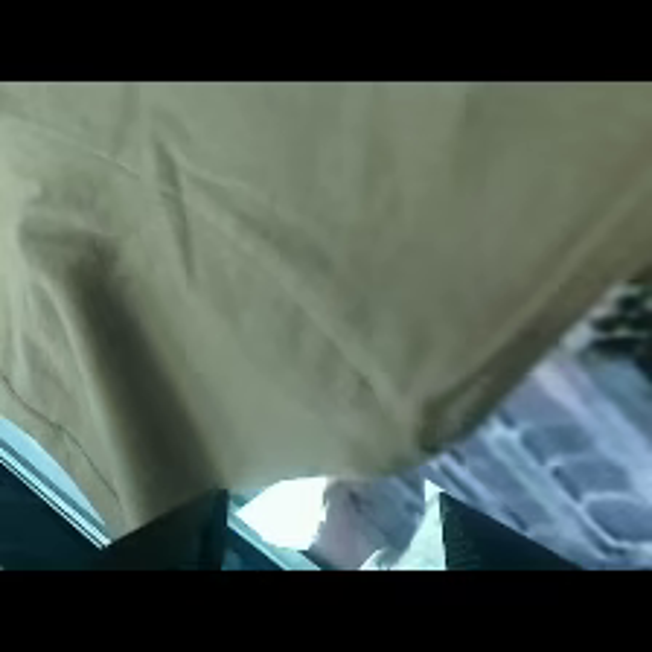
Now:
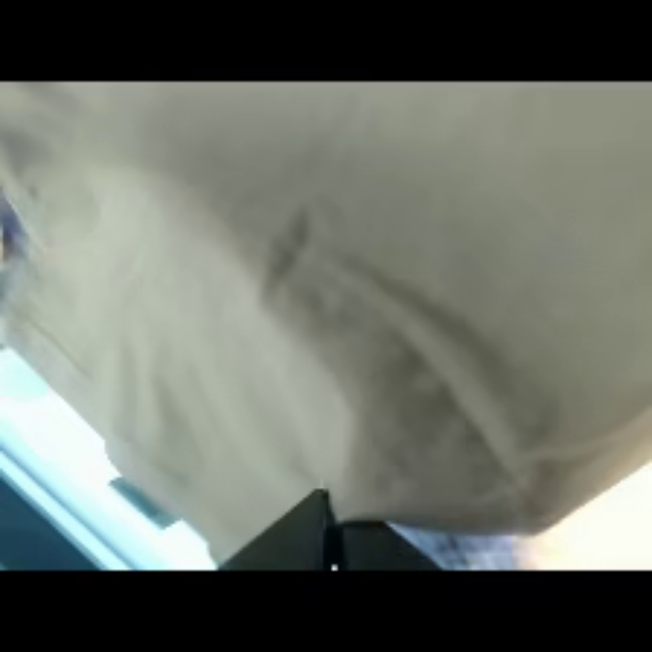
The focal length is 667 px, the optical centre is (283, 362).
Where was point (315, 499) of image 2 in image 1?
on the gripper
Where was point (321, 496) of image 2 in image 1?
on the gripper
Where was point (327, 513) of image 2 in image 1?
on the gripper
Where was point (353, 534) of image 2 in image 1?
on the gripper
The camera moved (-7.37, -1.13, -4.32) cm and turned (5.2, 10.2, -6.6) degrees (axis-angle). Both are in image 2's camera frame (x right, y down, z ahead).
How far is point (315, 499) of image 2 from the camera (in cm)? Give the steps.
In image 1: it moves with the camera, so can't triangulate
Estimated depth ≈ 15.7 cm
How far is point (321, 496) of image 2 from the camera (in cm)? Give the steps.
In image 1: it moves with the camera, so can't triangulate
Estimated depth ≈ 16.0 cm
